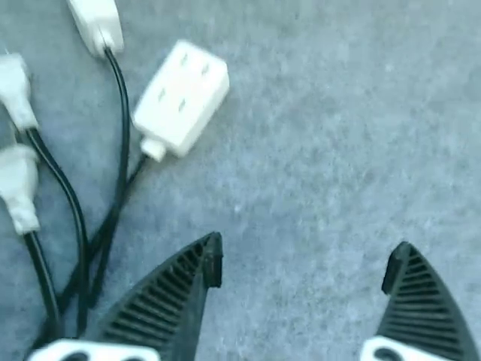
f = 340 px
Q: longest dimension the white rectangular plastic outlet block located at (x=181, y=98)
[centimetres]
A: Approx. 5.8 cm
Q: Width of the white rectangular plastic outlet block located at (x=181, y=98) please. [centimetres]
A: Approx. 3.3 cm
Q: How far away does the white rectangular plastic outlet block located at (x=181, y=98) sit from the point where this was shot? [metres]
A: Approx. 0.161 m
